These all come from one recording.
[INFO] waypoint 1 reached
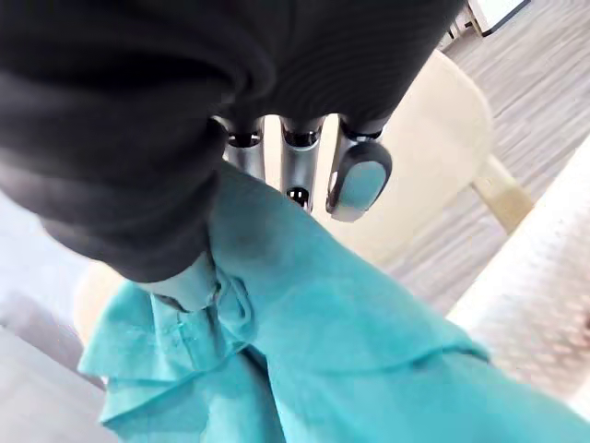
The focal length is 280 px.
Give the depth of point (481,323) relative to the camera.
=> Around 17.6 cm.
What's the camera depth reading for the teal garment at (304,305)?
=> It's about 8.7 cm away.
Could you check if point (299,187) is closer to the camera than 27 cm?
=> Yep
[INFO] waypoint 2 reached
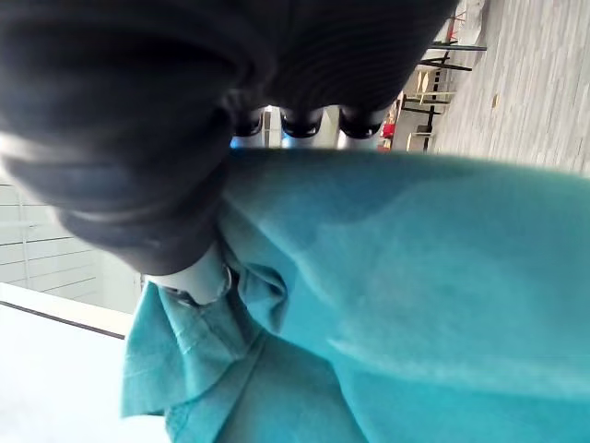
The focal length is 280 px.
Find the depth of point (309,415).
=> I'd say 9.7 cm.
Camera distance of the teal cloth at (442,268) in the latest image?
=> That's 8.3 cm.
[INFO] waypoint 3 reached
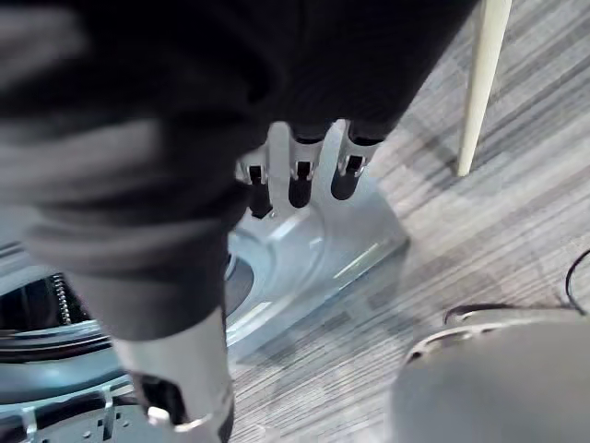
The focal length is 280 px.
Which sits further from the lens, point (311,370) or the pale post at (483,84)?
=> Point (311,370).
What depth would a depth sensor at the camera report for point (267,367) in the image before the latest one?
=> 10.0 cm or so.
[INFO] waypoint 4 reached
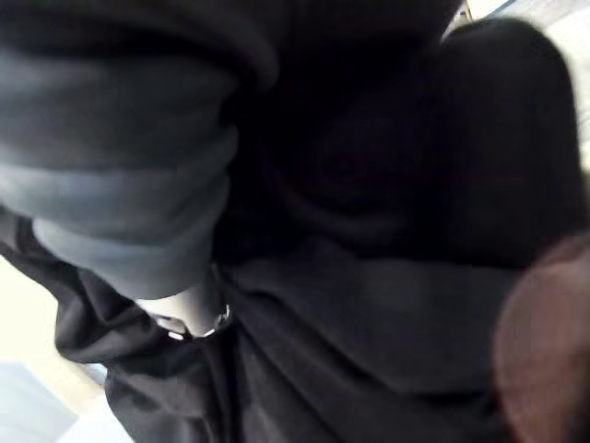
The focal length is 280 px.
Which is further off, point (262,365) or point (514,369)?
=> Point (262,365) is the more distant one.
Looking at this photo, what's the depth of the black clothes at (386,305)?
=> That's 7.1 cm.
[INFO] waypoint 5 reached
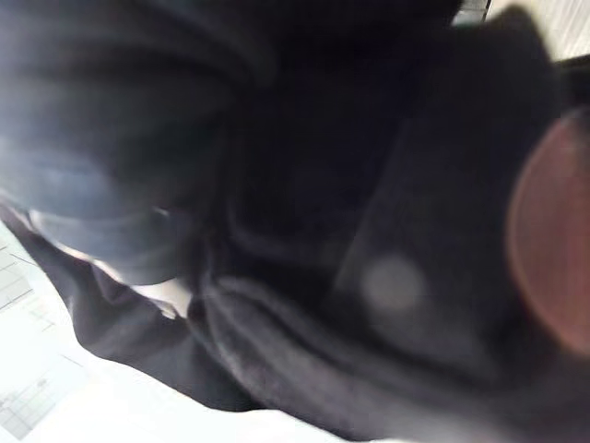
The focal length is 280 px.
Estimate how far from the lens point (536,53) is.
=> Its depth is about 6.9 cm.
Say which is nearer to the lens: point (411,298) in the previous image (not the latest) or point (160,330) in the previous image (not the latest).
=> I'd say point (411,298) in the previous image (not the latest).
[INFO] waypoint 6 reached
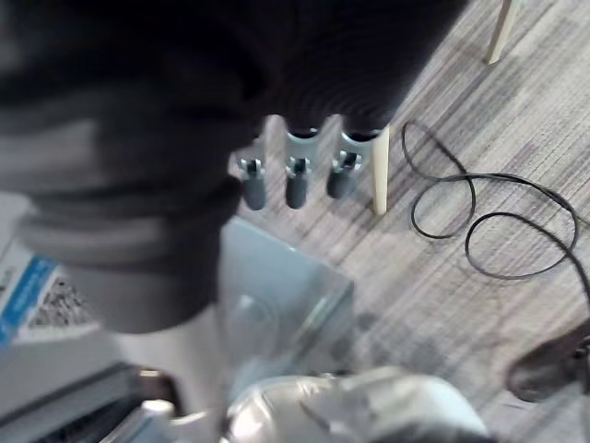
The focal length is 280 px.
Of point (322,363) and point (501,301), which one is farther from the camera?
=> point (322,363)
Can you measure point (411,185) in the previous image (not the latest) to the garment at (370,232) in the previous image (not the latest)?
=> approx 1.6 cm
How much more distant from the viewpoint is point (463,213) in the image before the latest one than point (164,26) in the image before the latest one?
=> It's 2.3 cm farther away.
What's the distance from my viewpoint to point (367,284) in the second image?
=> I'd say 8.3 cm.
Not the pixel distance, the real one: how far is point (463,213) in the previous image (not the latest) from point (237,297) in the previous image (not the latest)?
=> Somewhere around 5.9 cm.
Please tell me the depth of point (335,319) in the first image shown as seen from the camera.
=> About 8.7 cm.
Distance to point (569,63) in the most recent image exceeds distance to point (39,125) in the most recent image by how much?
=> Roughly 44.5 cm.
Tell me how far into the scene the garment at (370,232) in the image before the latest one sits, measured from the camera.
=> 6.8 cm.
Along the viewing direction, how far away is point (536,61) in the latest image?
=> Estimated at 50.2 cm.
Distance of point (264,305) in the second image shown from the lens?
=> I'd say 8.9 cm.
